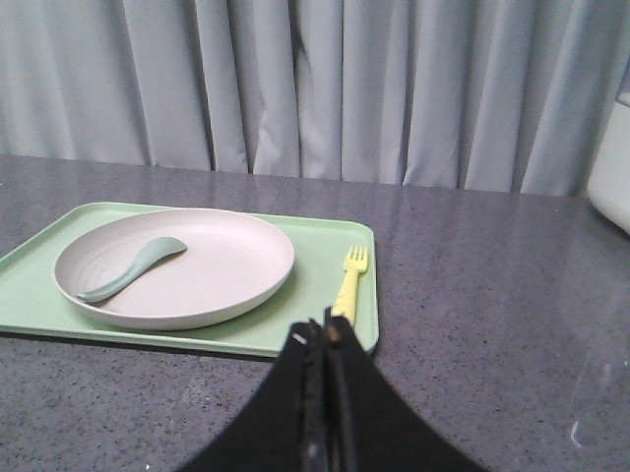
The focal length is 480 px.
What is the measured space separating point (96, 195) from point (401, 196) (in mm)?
452

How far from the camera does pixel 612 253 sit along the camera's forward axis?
0.596m

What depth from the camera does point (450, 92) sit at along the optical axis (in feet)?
2.458

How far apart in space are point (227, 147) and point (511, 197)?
469 mm

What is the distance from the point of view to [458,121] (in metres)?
0.770

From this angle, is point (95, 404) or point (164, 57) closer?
point (95, 404)

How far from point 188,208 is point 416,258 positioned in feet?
0.906

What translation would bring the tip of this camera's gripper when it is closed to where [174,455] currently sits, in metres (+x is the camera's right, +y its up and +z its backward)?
(-0.088, -0.111, -0.186)

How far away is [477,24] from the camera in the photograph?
27.97 inches

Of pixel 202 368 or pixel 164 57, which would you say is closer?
pixel 202 368

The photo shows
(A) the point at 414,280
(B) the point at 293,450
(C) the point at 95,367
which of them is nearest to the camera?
(B) the point at 293,450

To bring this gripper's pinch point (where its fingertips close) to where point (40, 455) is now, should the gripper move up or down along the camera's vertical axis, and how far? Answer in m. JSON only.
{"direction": "down", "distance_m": 0.109}

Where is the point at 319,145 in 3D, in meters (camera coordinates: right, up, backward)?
(0.013, 0.133, -0.807)

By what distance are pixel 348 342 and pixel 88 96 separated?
83.7cm

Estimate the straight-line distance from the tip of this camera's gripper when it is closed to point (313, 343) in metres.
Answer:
0.019

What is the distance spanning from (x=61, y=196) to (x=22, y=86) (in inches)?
9.97

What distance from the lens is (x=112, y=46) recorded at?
0.770 m

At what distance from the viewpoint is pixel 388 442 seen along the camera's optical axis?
6.7 centimetres

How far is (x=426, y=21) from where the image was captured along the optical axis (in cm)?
70.3

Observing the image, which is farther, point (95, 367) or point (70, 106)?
point (70, 106)

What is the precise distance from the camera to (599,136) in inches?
29.23

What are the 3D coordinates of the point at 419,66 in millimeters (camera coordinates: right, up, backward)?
(163, 239, -735)

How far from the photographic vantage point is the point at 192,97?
2.592 feet

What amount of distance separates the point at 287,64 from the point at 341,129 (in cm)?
13.3

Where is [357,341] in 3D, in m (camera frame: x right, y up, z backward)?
(0.009, -0.024, -0.099)

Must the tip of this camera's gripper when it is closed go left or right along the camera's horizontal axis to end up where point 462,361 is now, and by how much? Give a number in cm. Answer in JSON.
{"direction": "right", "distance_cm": 11.9}

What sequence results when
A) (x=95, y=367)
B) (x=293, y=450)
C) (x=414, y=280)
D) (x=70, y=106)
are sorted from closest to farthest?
1. (x=293, y=450)
2. (x=95, y=367)
3. (x=414, y=280)
4. (x=70, y=106)
